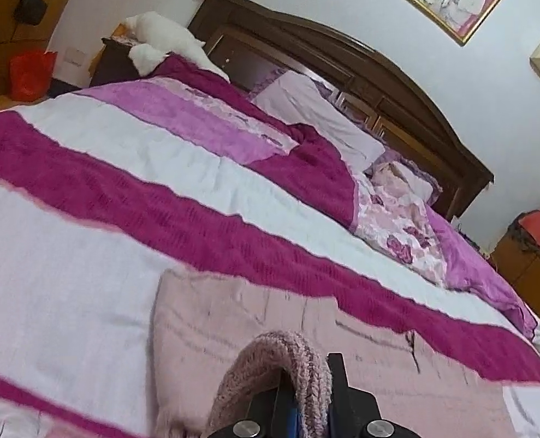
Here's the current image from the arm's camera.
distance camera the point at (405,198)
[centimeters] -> about 111.0 centimeters
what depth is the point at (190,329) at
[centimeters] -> about 26.0 centimeters
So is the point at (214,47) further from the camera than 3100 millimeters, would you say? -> nope
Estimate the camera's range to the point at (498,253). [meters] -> about 2.103 meters
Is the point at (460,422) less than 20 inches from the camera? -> yep
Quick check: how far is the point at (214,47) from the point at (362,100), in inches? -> about 34.4 inches
